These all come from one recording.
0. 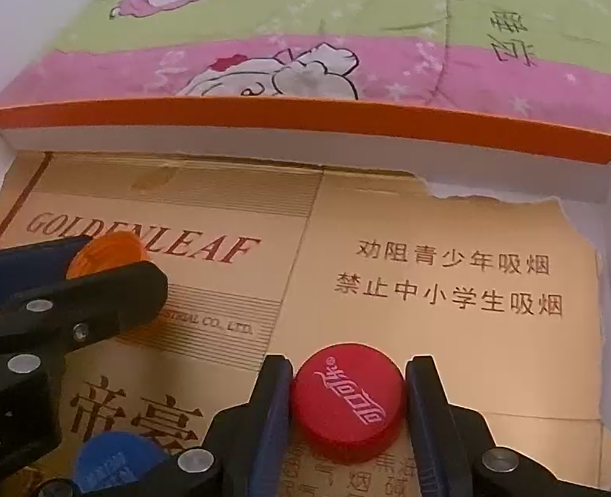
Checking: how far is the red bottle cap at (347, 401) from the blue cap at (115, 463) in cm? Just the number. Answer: 6.6
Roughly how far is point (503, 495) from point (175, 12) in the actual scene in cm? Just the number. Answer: 33.4
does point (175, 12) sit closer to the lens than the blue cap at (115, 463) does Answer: No.
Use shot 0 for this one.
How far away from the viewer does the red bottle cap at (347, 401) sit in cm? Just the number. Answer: 11.2
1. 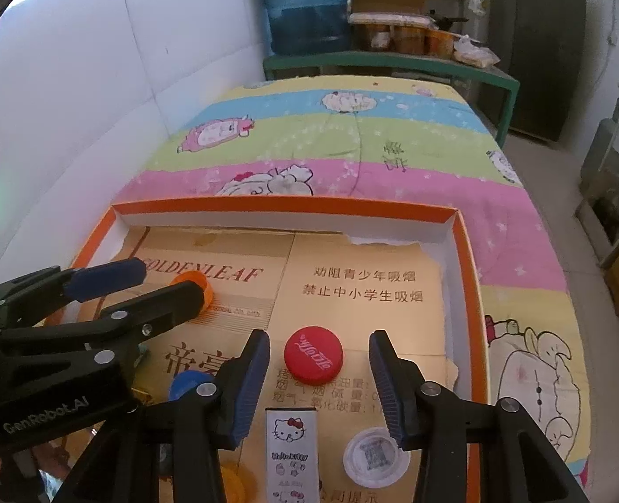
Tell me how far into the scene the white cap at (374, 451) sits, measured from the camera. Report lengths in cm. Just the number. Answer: 9.8
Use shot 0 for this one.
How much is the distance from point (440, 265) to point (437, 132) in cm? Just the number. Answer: 4.5
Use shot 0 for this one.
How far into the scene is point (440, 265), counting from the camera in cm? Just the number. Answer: 14.8
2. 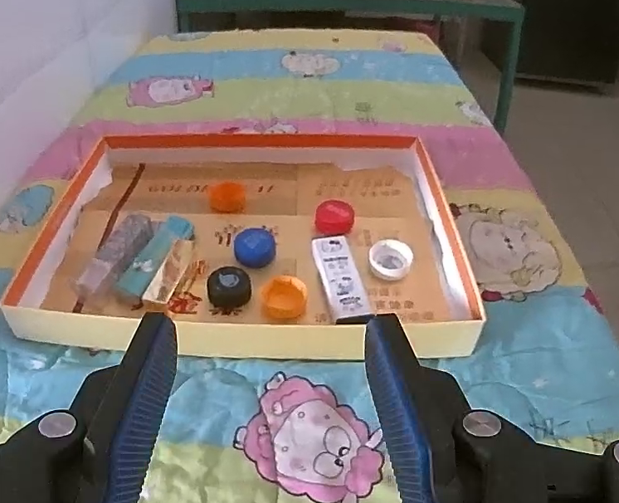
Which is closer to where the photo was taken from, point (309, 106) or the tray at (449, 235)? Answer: tray at (449, 235)
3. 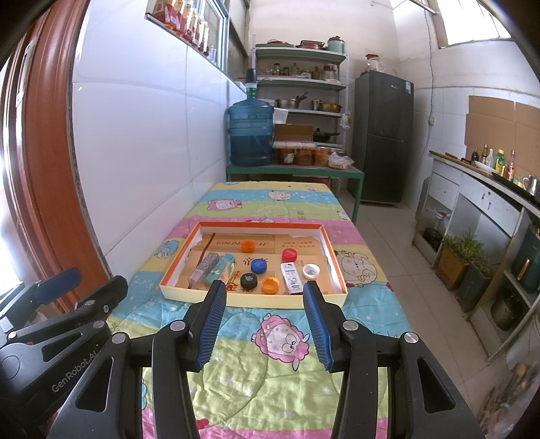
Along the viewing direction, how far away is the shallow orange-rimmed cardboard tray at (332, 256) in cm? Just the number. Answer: 38.1
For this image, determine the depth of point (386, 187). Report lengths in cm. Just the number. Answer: 199.8
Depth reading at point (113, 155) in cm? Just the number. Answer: 28.2
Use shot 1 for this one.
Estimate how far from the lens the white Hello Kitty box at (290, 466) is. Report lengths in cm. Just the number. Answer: 9.3
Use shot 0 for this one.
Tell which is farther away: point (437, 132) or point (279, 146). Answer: point (279, 146)
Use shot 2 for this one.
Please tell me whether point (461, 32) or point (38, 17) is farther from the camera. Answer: point (461, 32)
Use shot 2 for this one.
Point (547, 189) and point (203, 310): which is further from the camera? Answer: point (547, 189)
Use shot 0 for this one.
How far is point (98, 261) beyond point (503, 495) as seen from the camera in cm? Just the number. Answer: 8.5
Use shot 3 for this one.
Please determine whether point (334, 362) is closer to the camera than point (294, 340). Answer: Yes.
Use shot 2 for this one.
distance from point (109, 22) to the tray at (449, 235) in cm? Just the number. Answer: 59.4
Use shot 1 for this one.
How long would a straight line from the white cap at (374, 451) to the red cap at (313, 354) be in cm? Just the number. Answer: 5.7
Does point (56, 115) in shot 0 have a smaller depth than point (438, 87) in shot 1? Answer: Yes.
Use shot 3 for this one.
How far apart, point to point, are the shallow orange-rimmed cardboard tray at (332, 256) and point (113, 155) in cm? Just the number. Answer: 45.4
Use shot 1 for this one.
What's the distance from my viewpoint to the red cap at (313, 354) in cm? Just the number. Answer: 12.5
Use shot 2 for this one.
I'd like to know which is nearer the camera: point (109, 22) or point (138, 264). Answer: point (138, 264)
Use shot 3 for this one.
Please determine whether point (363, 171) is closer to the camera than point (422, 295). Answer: No.
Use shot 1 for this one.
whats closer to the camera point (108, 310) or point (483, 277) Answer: point (108, 310)
